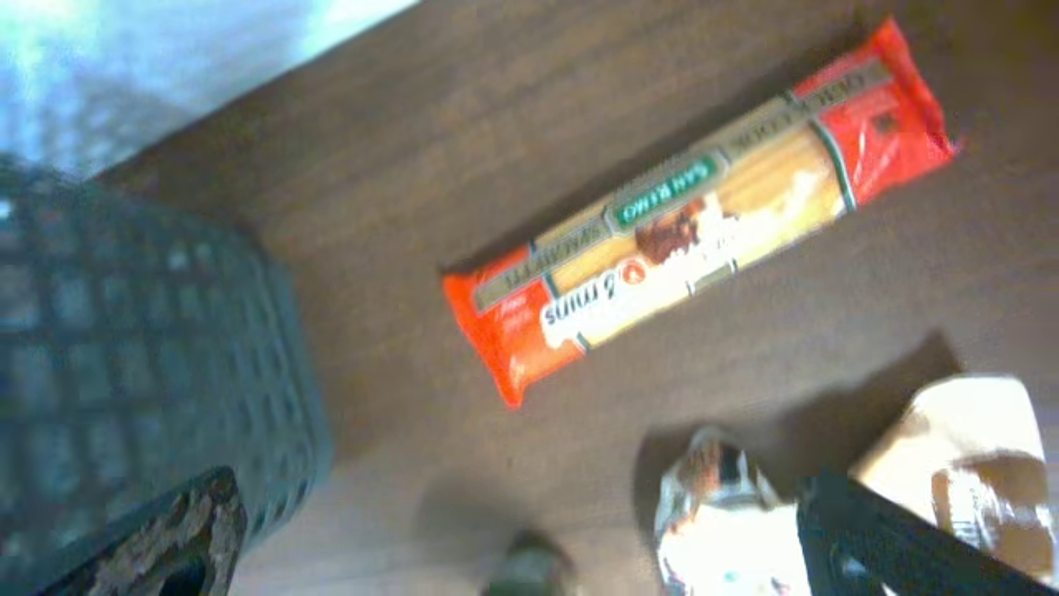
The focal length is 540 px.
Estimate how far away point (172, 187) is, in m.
0.465
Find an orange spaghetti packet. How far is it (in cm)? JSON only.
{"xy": [844, 138], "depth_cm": 30.3}
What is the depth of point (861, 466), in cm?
30.7
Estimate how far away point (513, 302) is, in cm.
35.1
